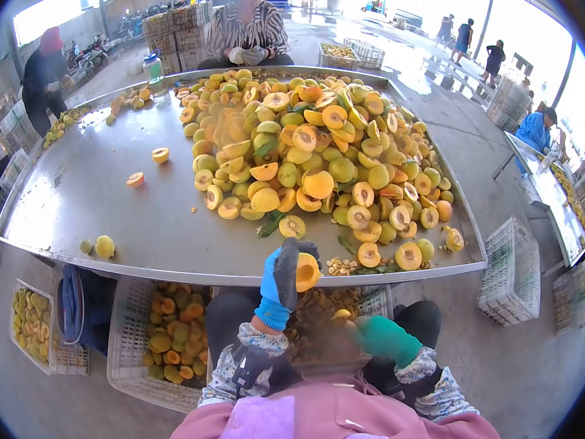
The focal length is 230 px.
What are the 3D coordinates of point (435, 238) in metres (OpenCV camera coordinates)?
(0.436, 0.058, 0.587)

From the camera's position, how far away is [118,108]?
0.839m

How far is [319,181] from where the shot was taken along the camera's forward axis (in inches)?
20.11

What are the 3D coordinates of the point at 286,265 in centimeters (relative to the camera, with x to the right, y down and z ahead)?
(-0.9, 6.8, 32.8)

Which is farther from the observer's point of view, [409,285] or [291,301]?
[409,285]

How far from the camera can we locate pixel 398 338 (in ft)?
1.064

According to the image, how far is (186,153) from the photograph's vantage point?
672 millimetres

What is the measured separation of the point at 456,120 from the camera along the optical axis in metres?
1.760

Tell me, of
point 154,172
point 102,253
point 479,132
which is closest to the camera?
point 102,253

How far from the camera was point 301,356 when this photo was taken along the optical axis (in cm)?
66.7

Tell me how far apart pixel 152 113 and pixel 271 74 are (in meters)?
0.643

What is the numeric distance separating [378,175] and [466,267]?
1.165ft

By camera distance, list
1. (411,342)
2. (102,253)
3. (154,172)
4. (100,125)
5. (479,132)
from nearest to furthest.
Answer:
(411,342) < (102,253) < (154,172) < (100,125) < (479,132)

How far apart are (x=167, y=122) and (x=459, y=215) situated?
1178 millimetres

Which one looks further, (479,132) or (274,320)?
(479,132)

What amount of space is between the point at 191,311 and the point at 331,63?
2116 mm

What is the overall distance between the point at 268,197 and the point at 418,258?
0.402 metres

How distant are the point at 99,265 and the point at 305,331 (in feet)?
2.184

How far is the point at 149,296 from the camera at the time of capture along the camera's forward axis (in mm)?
683

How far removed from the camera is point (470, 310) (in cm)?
82.6

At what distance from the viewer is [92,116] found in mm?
859

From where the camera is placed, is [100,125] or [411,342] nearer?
[411,342]

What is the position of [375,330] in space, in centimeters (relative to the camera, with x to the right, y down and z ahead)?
(15.2, 20.0, 35.5)
